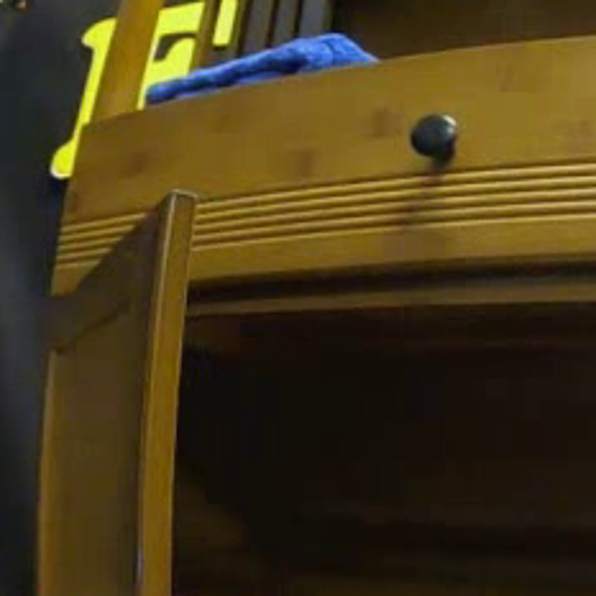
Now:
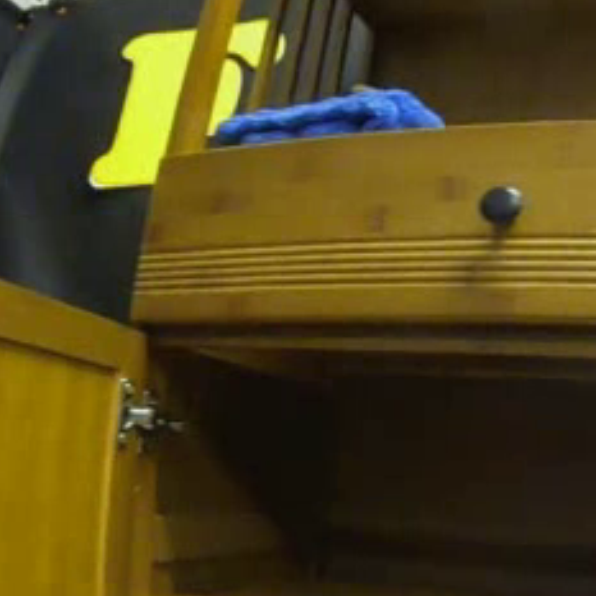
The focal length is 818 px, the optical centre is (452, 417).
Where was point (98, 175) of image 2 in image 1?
[59, 164]
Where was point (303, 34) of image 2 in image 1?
[249, 2]
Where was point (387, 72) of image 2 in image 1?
[338, 31]
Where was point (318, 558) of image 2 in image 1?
[292, 553]
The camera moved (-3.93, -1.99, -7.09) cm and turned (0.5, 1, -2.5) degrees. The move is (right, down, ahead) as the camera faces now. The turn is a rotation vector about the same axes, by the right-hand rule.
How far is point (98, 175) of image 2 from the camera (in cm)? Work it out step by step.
Same point in image 1: (59, 164)
Lens distortion: too large to triangulate
Estimated depth ~ 112.6 cm
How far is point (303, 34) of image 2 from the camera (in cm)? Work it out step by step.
Same point in image 1: (249, 2)
Lens distortion: too large to triangulate
Estimated depth ~ 84.1 cm
